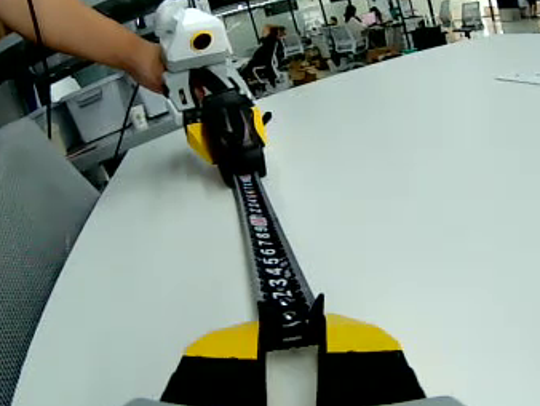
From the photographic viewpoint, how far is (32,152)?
357 mm

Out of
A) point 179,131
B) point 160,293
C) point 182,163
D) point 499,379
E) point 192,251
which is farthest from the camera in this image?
point 179,131

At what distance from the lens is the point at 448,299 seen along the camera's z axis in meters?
0.129

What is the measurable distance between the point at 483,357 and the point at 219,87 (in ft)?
1.247

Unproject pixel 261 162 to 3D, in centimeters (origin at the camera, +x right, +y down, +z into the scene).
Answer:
(-0.8, -3.7, 30.8)

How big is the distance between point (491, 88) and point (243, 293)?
402mm

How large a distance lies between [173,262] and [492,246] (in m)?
0.199

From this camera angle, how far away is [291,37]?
5.279 m

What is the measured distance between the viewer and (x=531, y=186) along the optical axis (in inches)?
6.61

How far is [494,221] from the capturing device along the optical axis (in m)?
0.158

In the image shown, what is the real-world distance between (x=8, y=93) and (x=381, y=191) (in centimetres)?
266.5

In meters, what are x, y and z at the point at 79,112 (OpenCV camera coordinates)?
(-0.829, -0.360, 1.252)

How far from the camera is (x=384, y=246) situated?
6.98 inches

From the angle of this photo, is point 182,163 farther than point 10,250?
Yes

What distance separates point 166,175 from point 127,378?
0.318 m

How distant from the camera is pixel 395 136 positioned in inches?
12.25

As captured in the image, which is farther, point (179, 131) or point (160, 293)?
point (179, 131)

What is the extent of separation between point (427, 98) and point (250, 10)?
18.906 feet

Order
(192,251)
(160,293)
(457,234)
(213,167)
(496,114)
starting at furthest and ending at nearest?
(213,167), (496,114), (192,251), (160,293), (457,234)

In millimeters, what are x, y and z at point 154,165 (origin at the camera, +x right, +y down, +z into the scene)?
(-178, -54, 495)

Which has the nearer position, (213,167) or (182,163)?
(213,167)

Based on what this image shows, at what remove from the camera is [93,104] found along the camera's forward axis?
4.094 feet

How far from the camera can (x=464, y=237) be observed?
0.158 m
